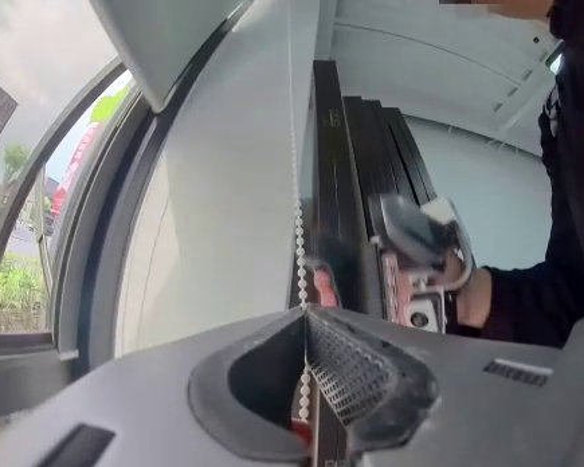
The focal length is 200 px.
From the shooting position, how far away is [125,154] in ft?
0.821

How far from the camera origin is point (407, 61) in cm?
113.0

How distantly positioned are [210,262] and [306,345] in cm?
18.6

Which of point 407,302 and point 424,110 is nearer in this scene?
point 407,302

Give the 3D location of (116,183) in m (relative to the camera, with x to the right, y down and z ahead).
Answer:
(-0.262, -0.069, 0.241)

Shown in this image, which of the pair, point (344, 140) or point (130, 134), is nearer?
point (130, 134)

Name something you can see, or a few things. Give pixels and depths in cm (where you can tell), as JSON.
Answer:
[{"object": "white wall", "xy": [210, 207], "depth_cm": 27.0}, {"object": "chain", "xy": [300, 234]}]

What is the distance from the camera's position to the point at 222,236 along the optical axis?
259 mm

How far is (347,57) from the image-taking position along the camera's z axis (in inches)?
48.39

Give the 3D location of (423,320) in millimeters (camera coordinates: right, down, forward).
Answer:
(106, 73, 142)

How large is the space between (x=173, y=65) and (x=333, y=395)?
0.491 meters

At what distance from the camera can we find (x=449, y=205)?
160mm

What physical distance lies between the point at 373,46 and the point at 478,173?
59.07 inches

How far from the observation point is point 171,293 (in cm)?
24.1

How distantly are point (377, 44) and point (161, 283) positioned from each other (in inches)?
74.02

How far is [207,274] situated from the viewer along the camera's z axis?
248 mm

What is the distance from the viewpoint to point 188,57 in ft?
0.980

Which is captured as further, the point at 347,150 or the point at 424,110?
the point at 424,110
